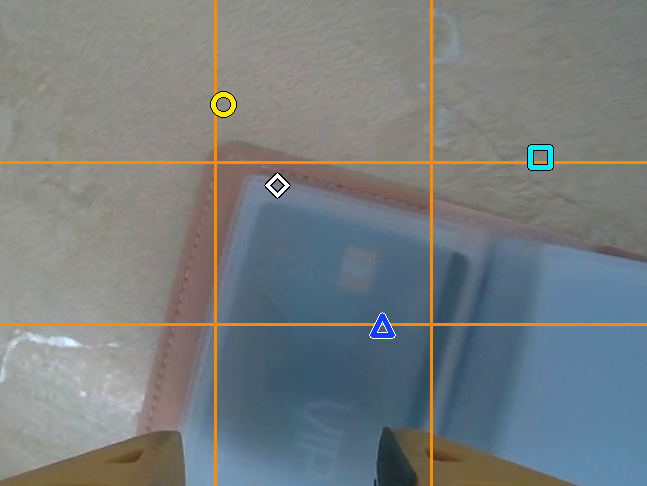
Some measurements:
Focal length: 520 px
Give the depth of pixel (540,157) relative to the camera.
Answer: 139 mm
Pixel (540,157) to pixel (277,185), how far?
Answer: 68 mm
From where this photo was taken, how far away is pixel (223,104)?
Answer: 138 mm
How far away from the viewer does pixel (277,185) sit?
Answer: 134 mm
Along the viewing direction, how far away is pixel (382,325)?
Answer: 131 mm
